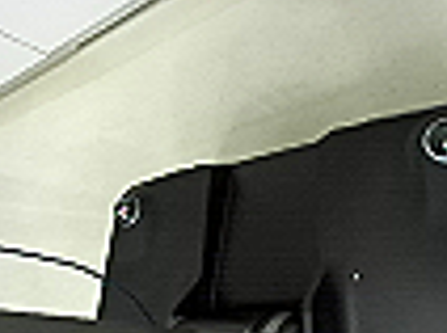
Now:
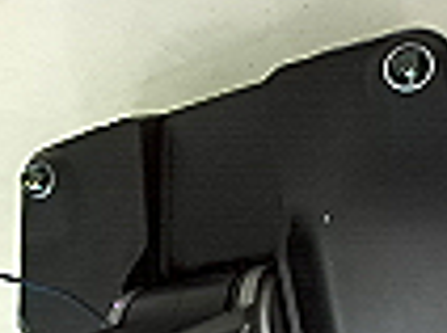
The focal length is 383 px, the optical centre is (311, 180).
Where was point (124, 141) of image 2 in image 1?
[197, 184]
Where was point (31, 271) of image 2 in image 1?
[109, 288]
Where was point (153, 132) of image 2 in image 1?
[221, 180]
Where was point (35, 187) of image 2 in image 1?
[125, 217]
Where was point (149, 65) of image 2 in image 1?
[234, 117]
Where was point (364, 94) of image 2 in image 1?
[404, 162]
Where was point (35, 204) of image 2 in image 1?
[123, 232]
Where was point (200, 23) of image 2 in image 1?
[280, 83]
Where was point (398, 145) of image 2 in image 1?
[432, 214]
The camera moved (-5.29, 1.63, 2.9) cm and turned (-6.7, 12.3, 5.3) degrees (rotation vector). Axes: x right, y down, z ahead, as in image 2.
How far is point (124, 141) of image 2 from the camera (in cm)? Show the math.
Same point in image 1: (197, 184)
Lens distortion: small
With the camera's turn undone = (197, 184) rotated by (6.7, -12.3, -5.3) degrees = (98, 153)
Parallax in x = 98 - 124 = -26 px
Pixels from centre = 98 - 311 = -213 px
Depth = (focal length * move right - pixels from centre * move ahead) / parallax = (383 * (-5.29) - (-213) * 2.9) / (-26) = (-2026.07 - (-617.7)) / (-26) = -1408.37 / (-26) = 54.2 cm
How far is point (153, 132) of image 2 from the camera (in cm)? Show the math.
Same point in image 1: (221, 180)
Lens distortion: small
With the camera's turn undone = (221, 180) rotated by (6.7, -12.3, -5.3) degrees = (126, 146)
Parallax in x = 126 - 153 = -27 px
Pixels from centre = 126 - 311 = -185 px
Depth = (focal length * move right - pixels from centre * move ahead) / parallax = (383 * (-5.29) - (-185) * 2.9) / (-27) = (-2026.07 - (-536.5)) / (-27) = -1489.57 / (-27) = 55.2 cm
